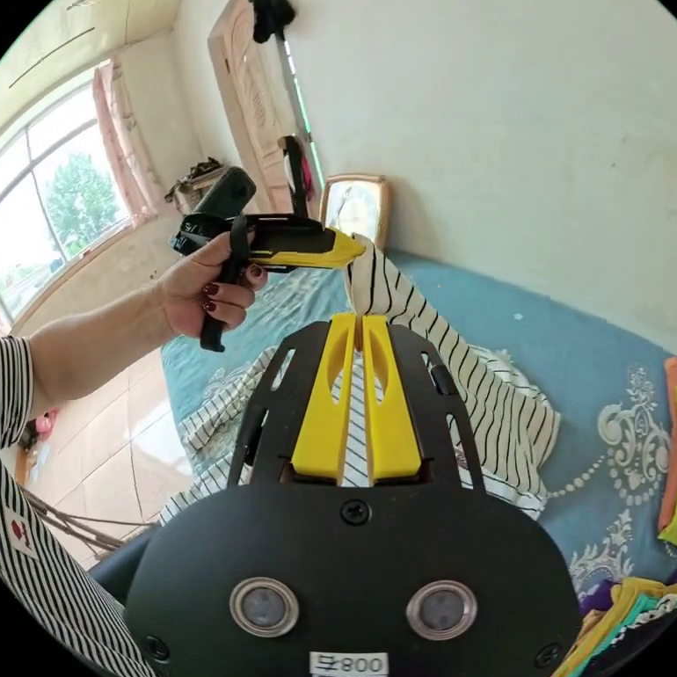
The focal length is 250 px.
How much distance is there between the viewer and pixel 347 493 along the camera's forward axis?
5.0 cm

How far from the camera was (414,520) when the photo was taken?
44mm

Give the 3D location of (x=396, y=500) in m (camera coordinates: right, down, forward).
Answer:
(0.013, 0.037, 0.048)

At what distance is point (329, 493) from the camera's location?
0.166 feet

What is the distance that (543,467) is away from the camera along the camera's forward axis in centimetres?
27.1

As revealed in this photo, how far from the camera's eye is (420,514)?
0.147 feet

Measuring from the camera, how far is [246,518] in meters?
0.045

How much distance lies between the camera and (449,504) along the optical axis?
0.046 metres

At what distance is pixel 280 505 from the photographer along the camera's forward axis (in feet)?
0.158

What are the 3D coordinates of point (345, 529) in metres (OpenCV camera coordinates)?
(0.001, 0.040, 0.044)

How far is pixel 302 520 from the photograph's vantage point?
0.045 metres
